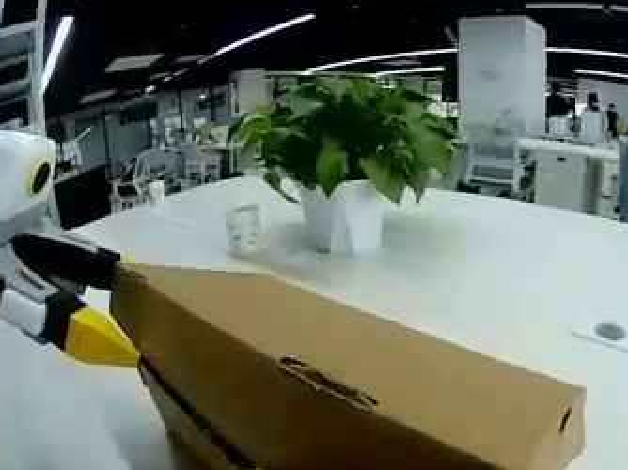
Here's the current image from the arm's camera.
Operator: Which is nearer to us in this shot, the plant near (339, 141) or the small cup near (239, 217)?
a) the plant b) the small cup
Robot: a)
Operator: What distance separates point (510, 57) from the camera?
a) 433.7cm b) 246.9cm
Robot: a)
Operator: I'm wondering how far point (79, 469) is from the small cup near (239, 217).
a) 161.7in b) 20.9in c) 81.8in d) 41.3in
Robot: b)
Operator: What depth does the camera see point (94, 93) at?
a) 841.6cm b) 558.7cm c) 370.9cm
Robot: b)
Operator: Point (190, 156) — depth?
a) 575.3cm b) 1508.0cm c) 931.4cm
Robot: a)
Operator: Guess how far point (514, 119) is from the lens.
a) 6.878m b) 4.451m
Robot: b)
